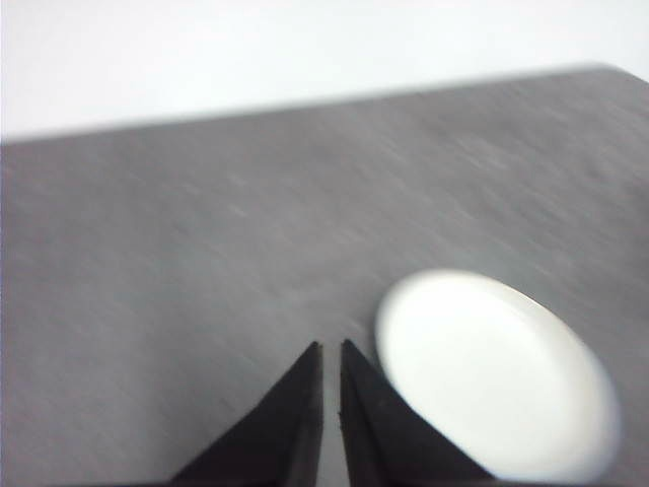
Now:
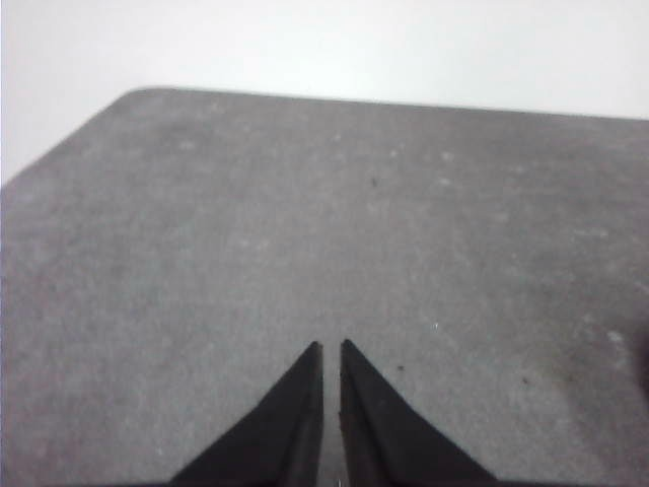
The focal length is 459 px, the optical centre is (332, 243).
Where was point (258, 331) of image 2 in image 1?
[114, 411]
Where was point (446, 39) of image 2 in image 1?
[216, 61]
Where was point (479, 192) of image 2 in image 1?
[267, 217]
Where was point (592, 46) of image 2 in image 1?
[339, 48]
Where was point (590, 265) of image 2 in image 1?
[345, 269]
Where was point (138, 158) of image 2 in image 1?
out of view
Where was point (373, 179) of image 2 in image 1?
[180, 225]
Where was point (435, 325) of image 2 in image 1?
[244, 358]
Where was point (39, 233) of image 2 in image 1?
out of view
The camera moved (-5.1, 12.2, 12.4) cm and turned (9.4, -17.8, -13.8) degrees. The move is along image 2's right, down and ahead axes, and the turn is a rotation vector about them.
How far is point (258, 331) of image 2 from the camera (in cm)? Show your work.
In image 1: (114, 411)
Lens distortion: small
With the camera's turn undone = (114, 411) rotated by (-9.4, 17.8, 13.8) degrees = (222, 439)
Disparity in y = 439 - 331 = 108 px
Pixels from centre = 439 - 243 = 196 px
Depth = (focal length * move down - pixels from centre * move ahead) / disparity = (459 * 12.2 - 196 * 12.4) / 108 = (5599.8 - 2430.4) / 108 = 3169.4 / 108 = 29.3 cm
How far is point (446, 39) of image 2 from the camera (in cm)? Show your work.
In image 1: (216, 61)
Lens distortion: small
With the camera's turn undone = (216, 61) rotated by (-9.4, 17.8, 13.8) degrees = (397, 141)
Disparity in y = 141 - 39 = 102 px
Pixels from centre = 141 - 243 = -102 px
Depth = (focal length * move down - pixels from centre * move ahead) / disparity = (459 * 12.2 - (-102) * 12.4) / 102 = (5599.8 - (-1264.8)) / 102 = 6864.6 / 102 = 67.3 cm
